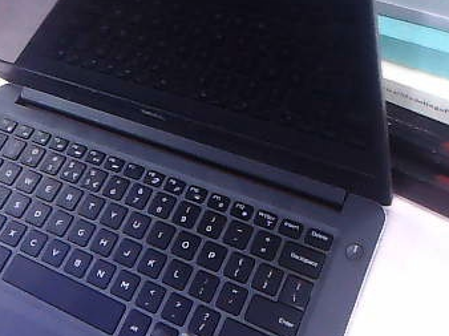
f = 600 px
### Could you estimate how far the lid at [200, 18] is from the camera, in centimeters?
26 centimeters

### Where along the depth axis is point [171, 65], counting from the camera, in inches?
12 inches

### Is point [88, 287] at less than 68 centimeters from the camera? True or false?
true

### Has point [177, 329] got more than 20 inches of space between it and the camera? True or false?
false

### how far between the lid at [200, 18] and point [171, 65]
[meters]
0.06 meters

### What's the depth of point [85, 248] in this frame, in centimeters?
40 centimeters

